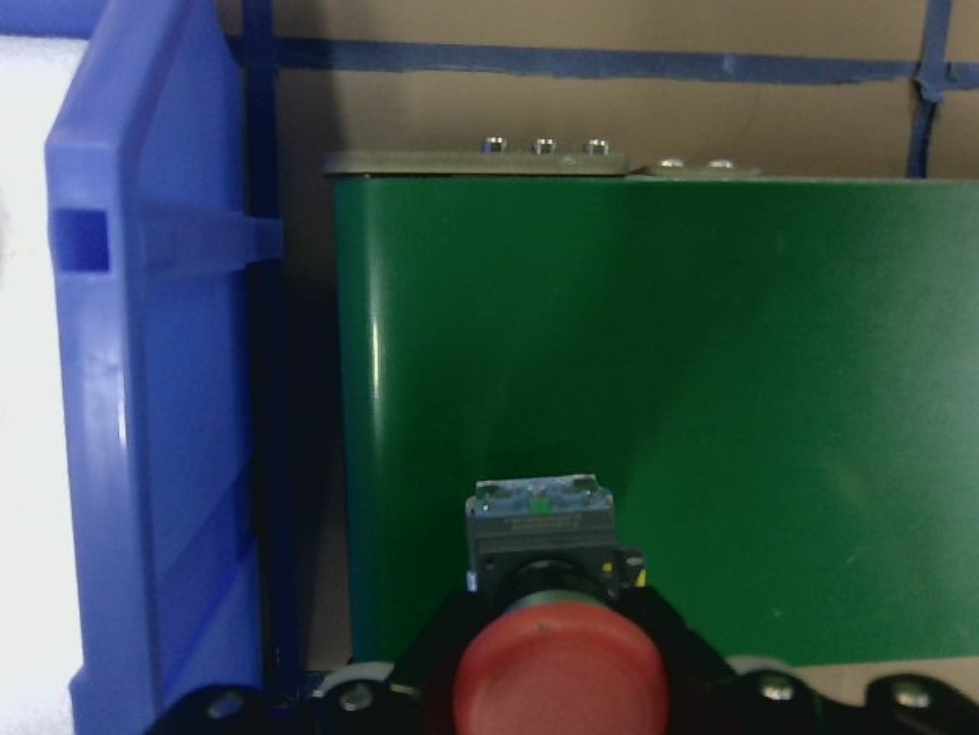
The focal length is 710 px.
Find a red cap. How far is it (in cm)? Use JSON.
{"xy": [559, 666], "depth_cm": 12.0}
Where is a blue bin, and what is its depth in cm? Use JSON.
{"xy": [155, 244], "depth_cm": 13.4}
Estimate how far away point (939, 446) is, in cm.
21.4
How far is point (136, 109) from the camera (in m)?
0.124
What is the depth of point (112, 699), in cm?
13.3
